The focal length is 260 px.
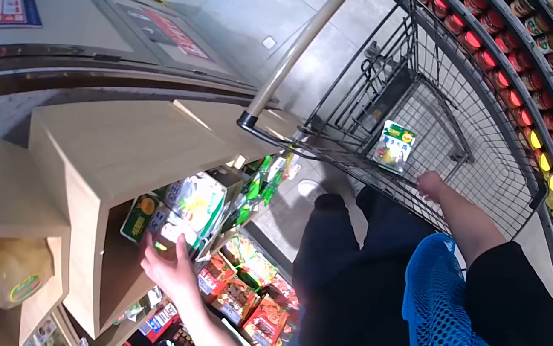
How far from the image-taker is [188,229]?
459 millimetres

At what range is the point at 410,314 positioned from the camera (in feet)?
0.747

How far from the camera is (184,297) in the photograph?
370 mm

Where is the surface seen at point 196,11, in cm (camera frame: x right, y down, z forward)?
(-53.7, -109.5, 144.4)

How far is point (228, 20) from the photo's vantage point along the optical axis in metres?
1.330

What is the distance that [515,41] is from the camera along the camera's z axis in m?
0.517

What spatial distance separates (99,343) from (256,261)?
1.015 meters

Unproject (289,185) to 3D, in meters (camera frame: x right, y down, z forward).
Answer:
(0.073, 0.068, 1.424)

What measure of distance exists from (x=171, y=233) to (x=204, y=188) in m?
0.119

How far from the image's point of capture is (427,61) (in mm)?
1039

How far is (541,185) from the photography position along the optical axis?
0.465 meters

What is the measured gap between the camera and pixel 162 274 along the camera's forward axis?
381mm

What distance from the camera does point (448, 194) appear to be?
0.490 meters

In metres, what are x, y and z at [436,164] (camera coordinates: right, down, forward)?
(0.554, -0.046, 0.794)

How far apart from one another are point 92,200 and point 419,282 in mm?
388
